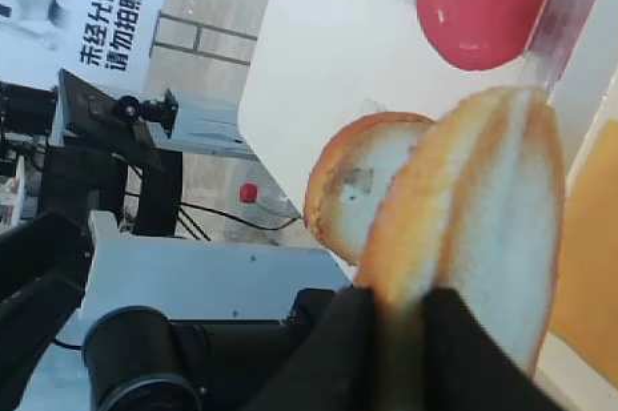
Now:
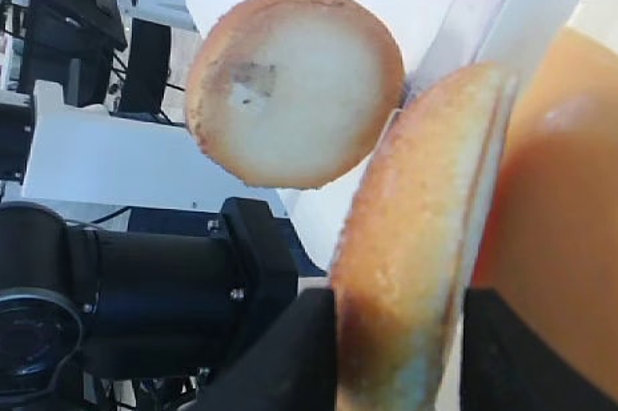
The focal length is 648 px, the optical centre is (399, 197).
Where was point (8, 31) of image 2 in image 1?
[20, 172]
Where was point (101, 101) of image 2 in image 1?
[120, 228]
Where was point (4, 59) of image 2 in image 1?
[17, 199]
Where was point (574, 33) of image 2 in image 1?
[616, 122]
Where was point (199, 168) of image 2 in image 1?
[238, 277]
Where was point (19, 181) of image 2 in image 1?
[78, 304]
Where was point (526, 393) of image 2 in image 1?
on the gripper
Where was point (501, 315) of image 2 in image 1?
on the gripper
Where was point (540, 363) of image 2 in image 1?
on the gripper
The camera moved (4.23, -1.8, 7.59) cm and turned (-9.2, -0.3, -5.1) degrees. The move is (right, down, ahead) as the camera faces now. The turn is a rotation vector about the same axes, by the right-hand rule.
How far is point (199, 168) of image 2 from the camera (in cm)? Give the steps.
Match in image 1: (238, 277)
Lens distortion: small
Without the rotation = (238, 277) rotated by (9.2, 0.3, 5.1) degrees = (241, 158)
Shift in x = 241 − 199 = 42 px
Pixels from centre = 241 − 399 = -158 px
Depth = (focal length × move right − pixels from centre × move ahead) ÷ shift = (648 × 4.23 − (-158) × 7.59) ÷ 42 = (2741.04 − (-1199.22)) ÷ 42 = 3940.26 ÷ 42 = 93.8 cm
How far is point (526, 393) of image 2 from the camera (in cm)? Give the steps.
Match in image 1: it moves with the camera, so can't triangulate
Depth by eye ≈ 8.2 cm
